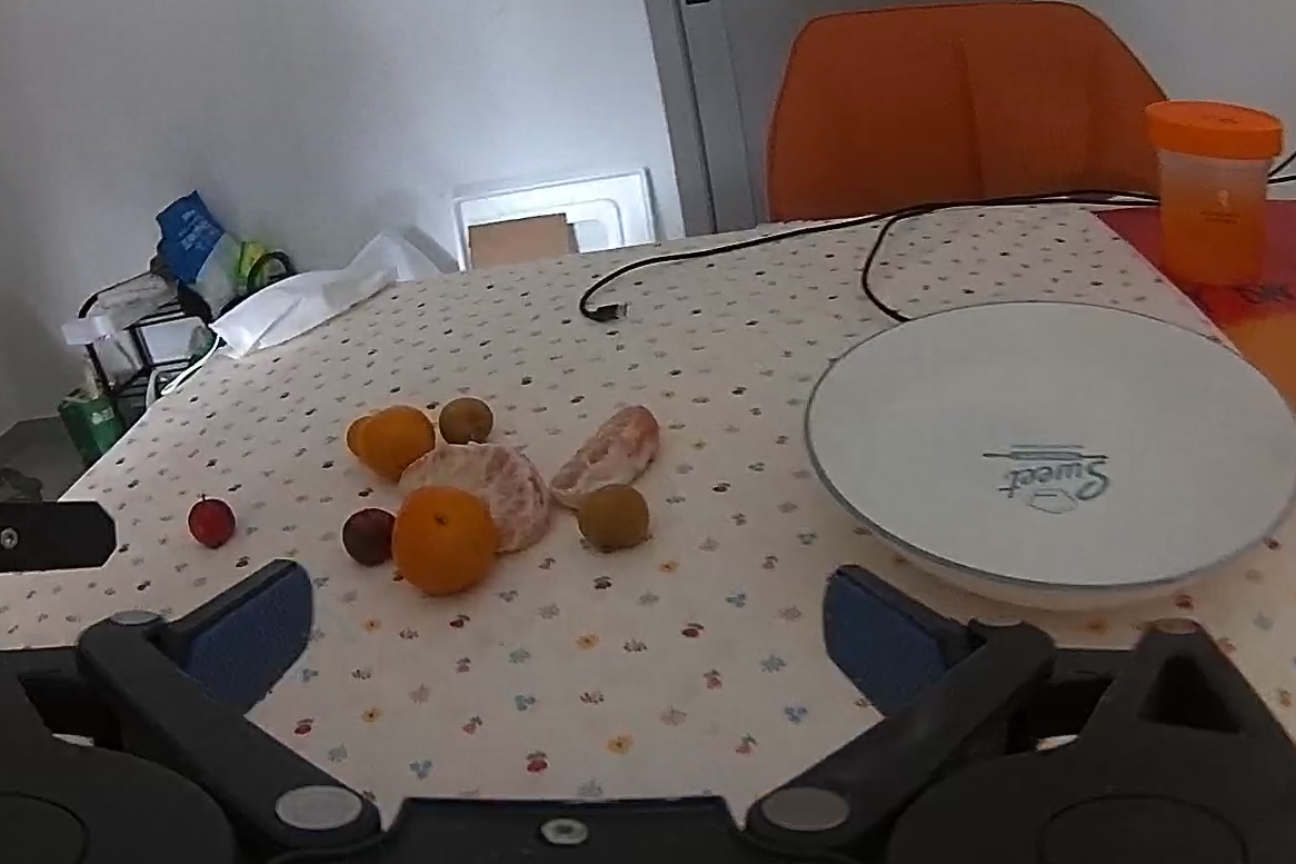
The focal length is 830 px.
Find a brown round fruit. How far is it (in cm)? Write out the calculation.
Pixel: (611, 517)
Endpoints: (578, 524), (648, 512)
Apparent size = sqrt((648 - 578)^2 + (524 - 512)^2) = 71 px
Real size: about 2.8 cm
Distance from the camera = focal length * real size / apparent size = 830 * 2.8 / 71 = 32.7 cm
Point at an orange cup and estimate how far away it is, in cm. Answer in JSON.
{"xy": [1217, 150], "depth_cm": 37.7}
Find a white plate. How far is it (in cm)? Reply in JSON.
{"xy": [1050, 457], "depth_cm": 30.6}
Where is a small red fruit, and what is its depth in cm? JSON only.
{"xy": [210, 517], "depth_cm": 38.8}
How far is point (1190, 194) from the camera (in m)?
0.409
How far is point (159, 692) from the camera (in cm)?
7.0
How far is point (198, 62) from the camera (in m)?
1.903
